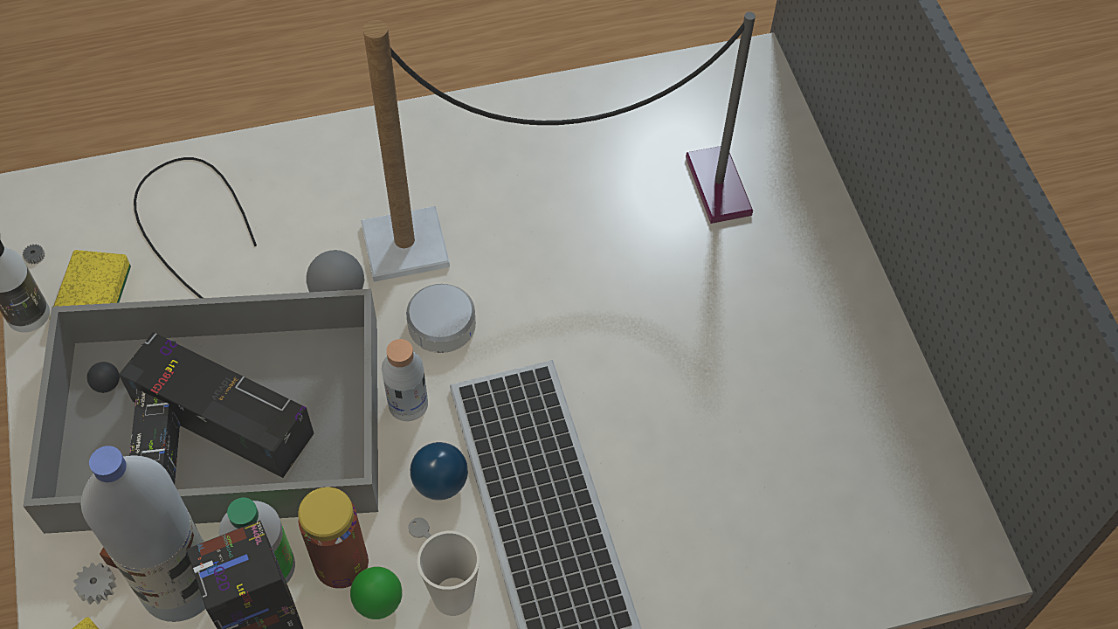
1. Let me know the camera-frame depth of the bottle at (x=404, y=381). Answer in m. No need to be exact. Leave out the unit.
1.6
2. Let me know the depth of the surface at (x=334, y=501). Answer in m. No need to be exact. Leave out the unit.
1.4
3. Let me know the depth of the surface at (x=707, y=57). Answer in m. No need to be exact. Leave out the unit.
2.0
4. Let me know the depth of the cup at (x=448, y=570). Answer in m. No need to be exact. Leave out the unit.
1.5
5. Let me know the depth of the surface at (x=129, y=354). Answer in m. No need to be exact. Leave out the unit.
1.7
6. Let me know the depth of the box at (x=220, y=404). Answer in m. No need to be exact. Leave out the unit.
1.6
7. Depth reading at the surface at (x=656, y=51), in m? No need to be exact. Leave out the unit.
2.9
